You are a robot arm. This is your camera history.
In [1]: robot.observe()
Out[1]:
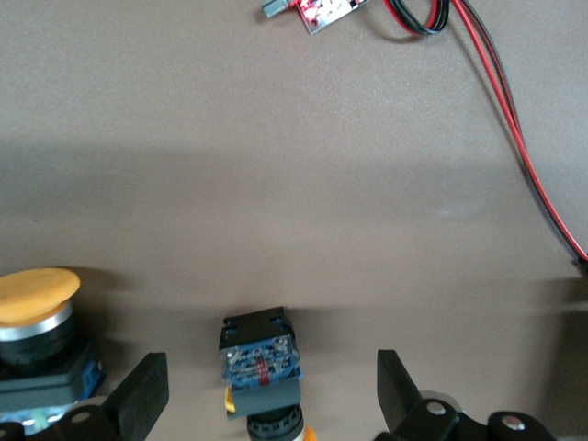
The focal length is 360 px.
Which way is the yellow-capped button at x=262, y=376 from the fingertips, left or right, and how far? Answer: My estimate is 0.6cm to the left.
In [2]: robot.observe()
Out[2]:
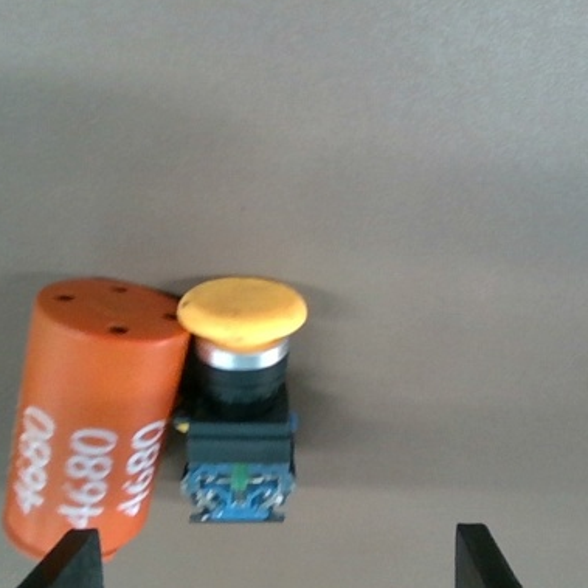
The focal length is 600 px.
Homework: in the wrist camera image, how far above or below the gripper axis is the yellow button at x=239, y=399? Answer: You need 3.3cm up.
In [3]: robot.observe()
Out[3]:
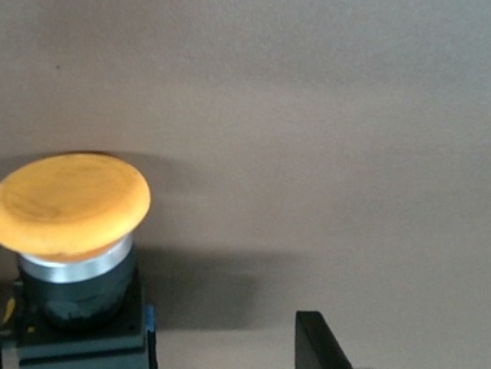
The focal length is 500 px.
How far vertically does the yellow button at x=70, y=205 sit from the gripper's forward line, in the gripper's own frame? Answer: Go 5.0cm up.
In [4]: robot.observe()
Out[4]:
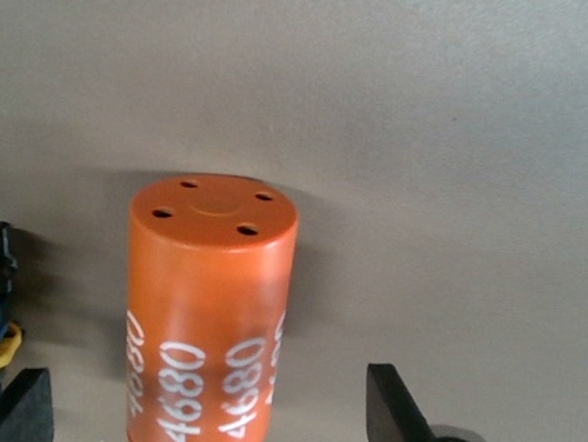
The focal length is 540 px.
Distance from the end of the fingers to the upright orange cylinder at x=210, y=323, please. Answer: 4.1cm away.
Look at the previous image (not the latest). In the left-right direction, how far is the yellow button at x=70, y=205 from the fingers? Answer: Best guess: 1.6cm to the left.
